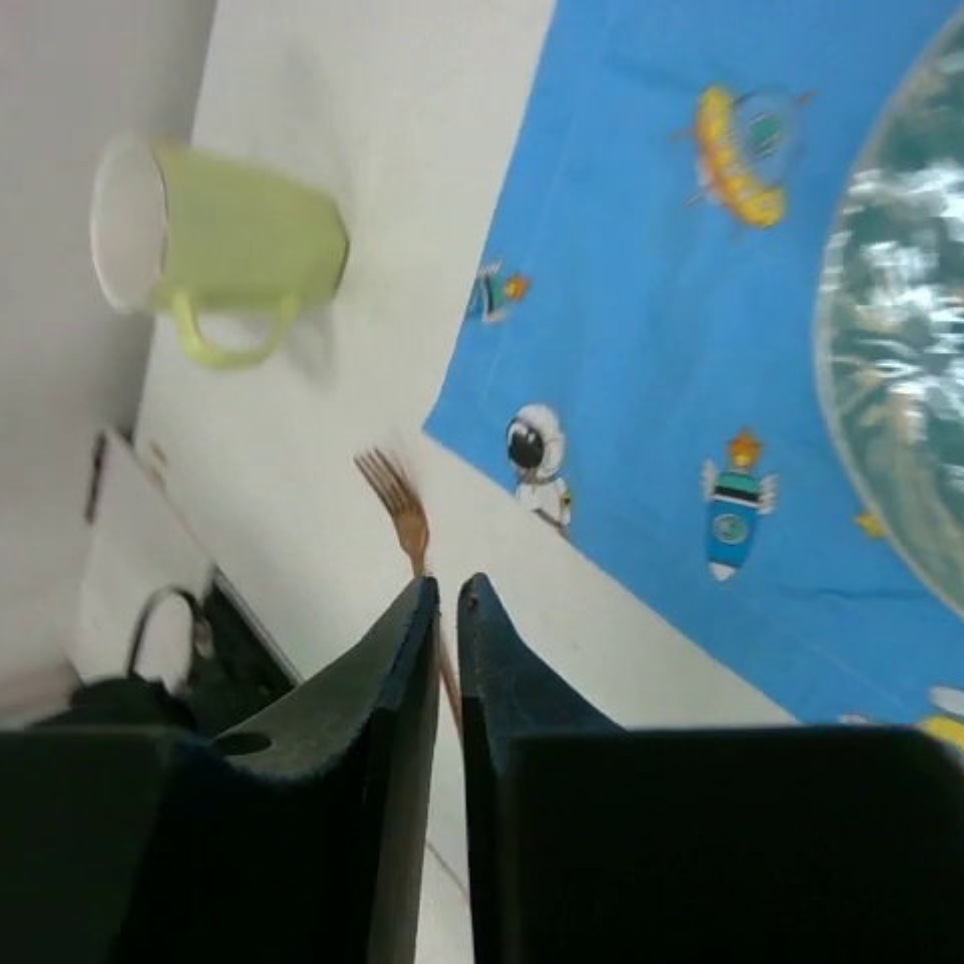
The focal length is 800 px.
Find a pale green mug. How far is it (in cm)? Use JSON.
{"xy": [199, 231], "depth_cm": 35.9}
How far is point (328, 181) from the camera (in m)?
0.45
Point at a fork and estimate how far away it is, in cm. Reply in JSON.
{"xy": [382, 470], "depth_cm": 43.2}
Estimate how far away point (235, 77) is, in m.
0.50
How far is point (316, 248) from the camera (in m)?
0.42
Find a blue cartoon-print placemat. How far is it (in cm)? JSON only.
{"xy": [631, 382], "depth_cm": 32.0}
